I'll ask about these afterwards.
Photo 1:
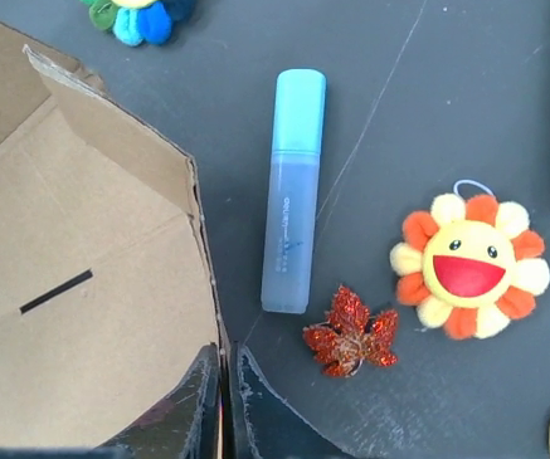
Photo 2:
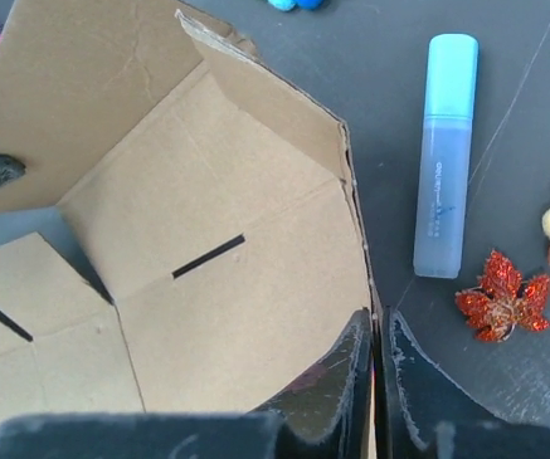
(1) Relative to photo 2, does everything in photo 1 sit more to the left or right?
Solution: left
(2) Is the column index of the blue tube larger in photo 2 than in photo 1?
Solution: yes
